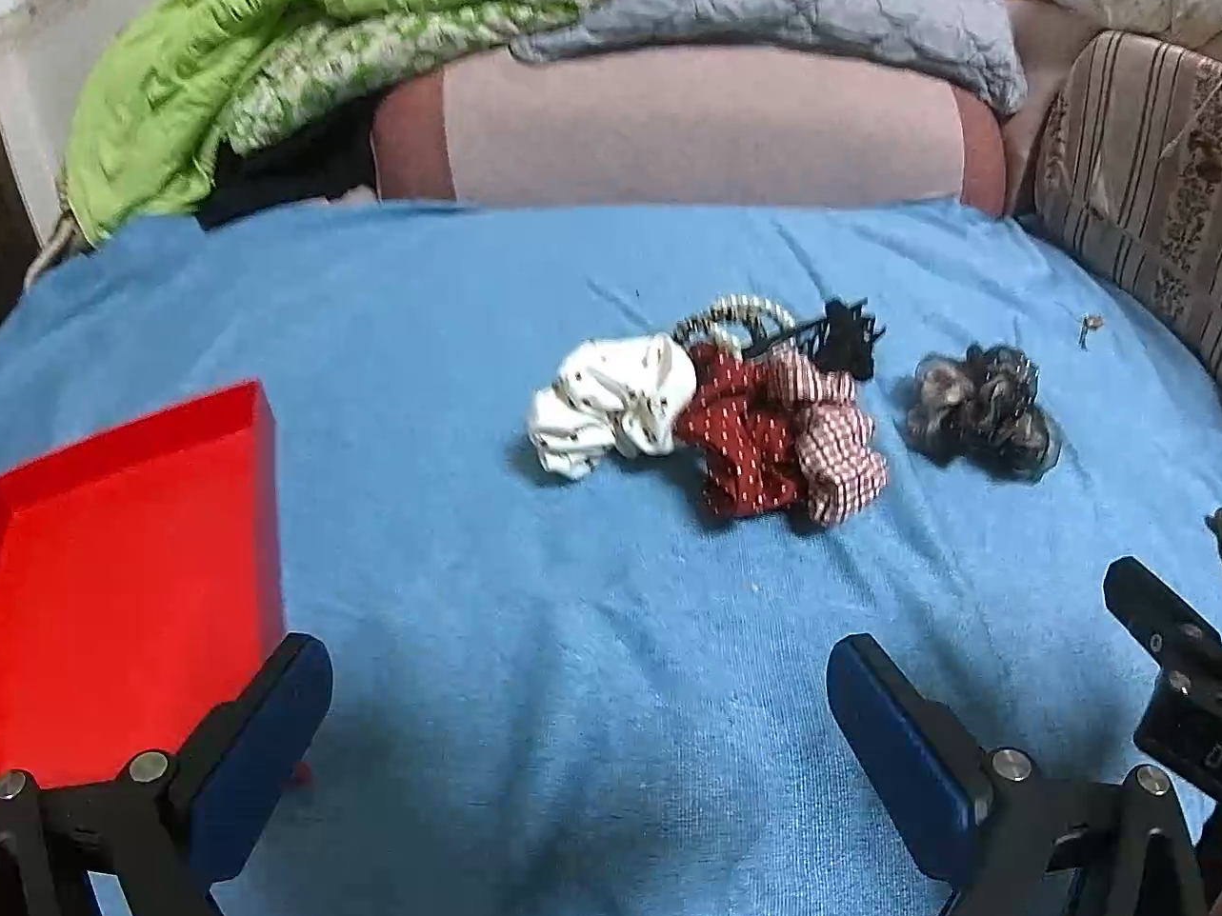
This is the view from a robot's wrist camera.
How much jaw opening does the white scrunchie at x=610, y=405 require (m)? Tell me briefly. Width-wise, the white scrunchie at x=610, y=405 comes in at 0.080 m.
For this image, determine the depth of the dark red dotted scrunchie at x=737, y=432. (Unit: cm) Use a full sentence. The range from the camera to the dark red dotted scrunchie at x=737, y=432 is 25.7 cm.
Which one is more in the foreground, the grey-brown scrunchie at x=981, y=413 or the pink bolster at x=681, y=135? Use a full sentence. Looking at the grey-brown scrunchie at x=981, y=413 and the pink bolster at x=681, y=135, what sits nearer the lens is the grey-brown scrunchie.
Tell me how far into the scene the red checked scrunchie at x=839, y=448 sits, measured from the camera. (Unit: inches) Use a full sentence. Seen from the camera, the red checked scrunchie at x=839, y=448 lies at a depth of 9.6 in.
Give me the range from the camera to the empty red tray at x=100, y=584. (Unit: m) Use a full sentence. From the lens, the empty red tray at x=100, y=584 is about 0.234 m away.
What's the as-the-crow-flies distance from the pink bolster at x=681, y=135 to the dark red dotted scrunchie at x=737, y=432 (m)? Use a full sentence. The dark red dotted scrunchie at x=737, y=432 lies at a distance from the pink bolster at x=681, y=135 of about 0.451 m.
